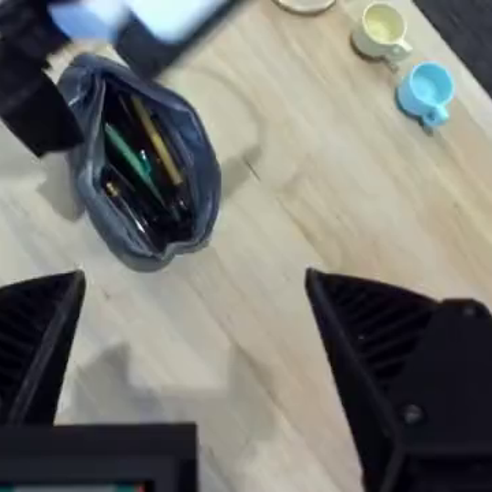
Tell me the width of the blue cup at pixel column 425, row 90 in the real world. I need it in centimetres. about 5.9 centimetres
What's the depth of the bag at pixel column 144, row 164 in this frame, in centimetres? about 50.3 centimetres
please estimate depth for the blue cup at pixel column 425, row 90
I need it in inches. about 23.3 inches
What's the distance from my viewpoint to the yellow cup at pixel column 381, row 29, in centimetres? about 59.6 centimetres
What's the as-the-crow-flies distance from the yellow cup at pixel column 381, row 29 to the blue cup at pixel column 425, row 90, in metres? about 0.090 metres
